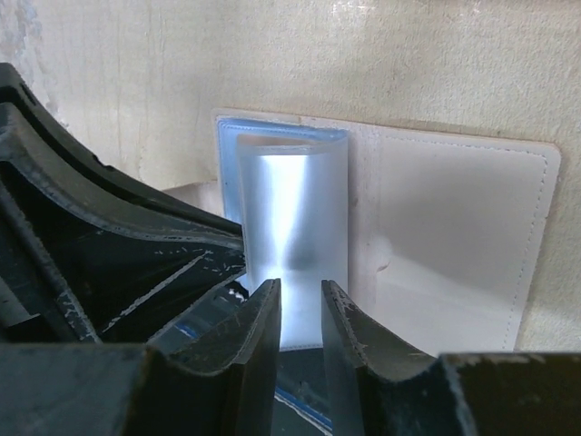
| distance the surface at (443,159) to the card @ (294,209) | 5.9 centimeters. |
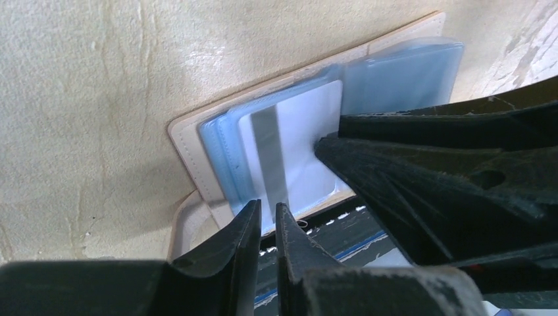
| distance the surface at (144,277) to the card @ (293,148) | 12.2 centimeters. |
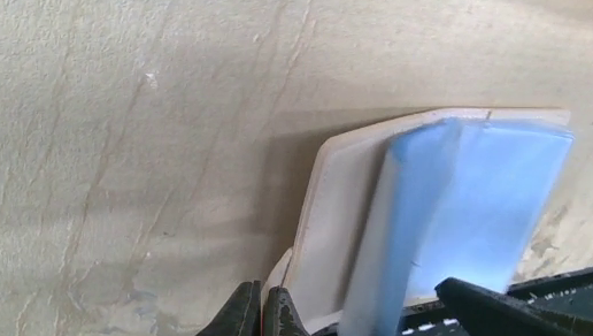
| distance the table @ (28,105) to the surface at (555,196) | 26.2 centimeters. |
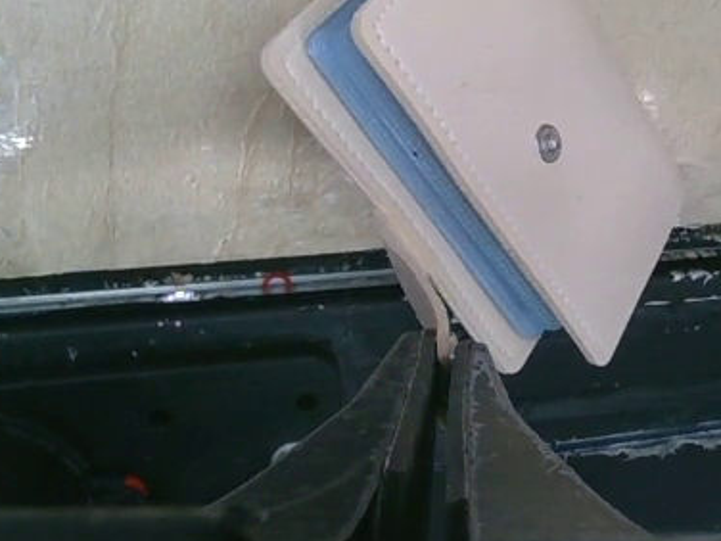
| distance the card holder @ (489,116) to the surface at (468,323) | 5.1 centimeters. |
